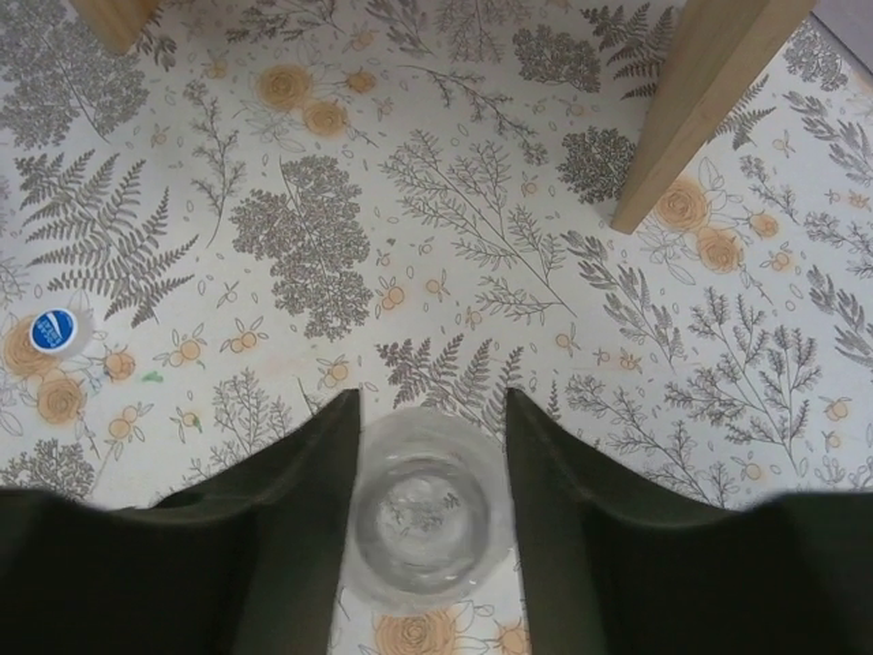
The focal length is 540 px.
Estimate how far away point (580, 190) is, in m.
0.362
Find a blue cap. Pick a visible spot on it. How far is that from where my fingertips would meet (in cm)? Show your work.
Where the fingertips would meet: pixel (432, 402), depth ~ 14.9 cm
Blue cap: pixel (52, 330), depth ~ 31.9 cm
Forward = object depth - fingertip depth = 31.9 - 14.9 = 17.0 cm
Right of the fingertips ~ -23.0 cm
Down from the fingertips ~ -2.1 cm
Total distance = sqrt(forward**2 + right**2 + down**2) = sqrt(17.0**2 + (-23.0)**2 + (-2.1)**2) = 28.7 cm
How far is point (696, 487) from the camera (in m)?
0.312
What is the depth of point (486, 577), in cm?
29.9
